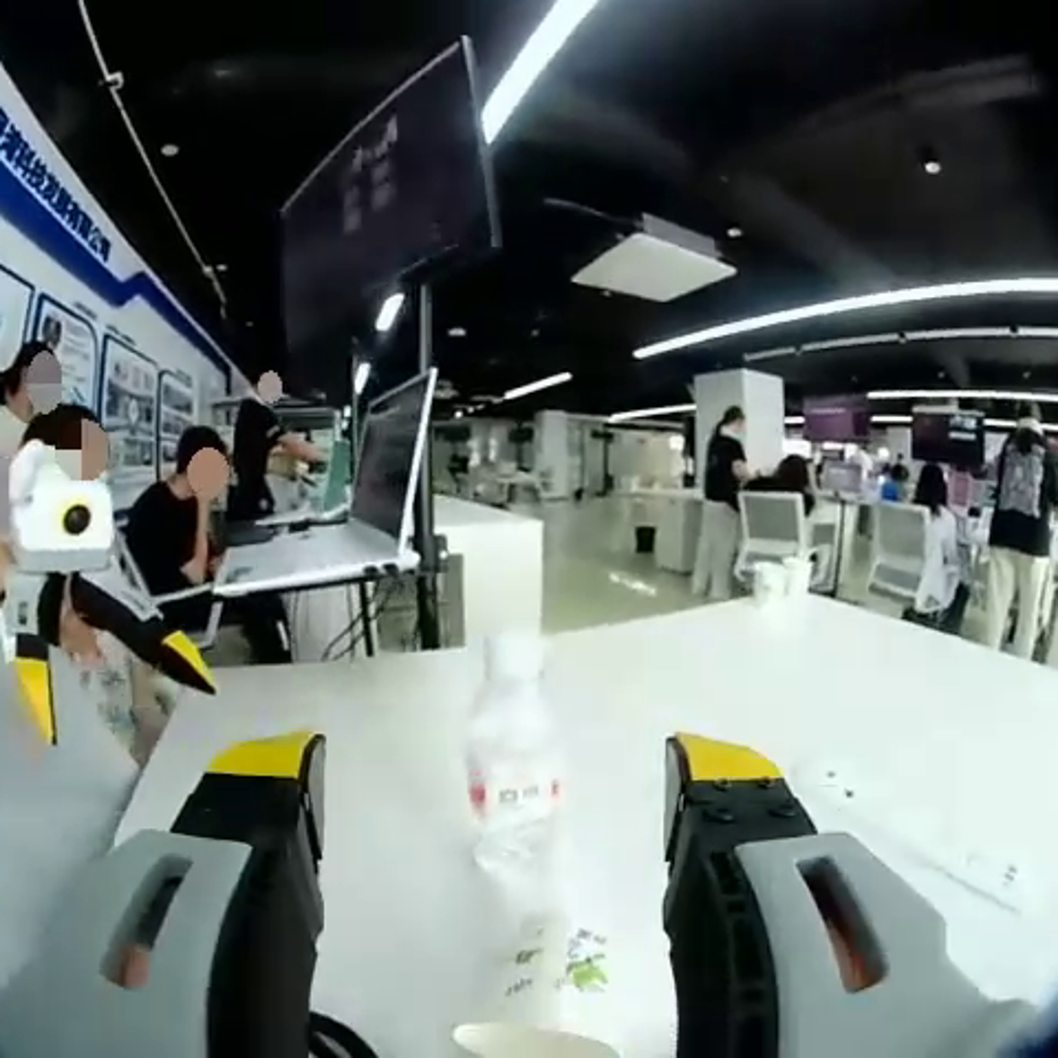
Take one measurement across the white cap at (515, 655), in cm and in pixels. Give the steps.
Real span ≈ 3.1 cm
Opposite edges: (486, 655), (543, 655)
Span in pixels = 543 − 486 = 57 px
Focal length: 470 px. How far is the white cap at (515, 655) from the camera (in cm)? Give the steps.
Distance = focal length × real span ÷ span in pixels = 470 × 3.1 ÷ 57 = 25.6 cm
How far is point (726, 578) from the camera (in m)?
3.363
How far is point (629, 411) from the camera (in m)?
5.167
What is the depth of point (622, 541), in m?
4.893
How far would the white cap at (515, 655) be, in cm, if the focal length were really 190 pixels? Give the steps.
Distance = focal length × real span ÷ span in pixels = 190 × 3.1 ÷ 57 = 10.3 cm
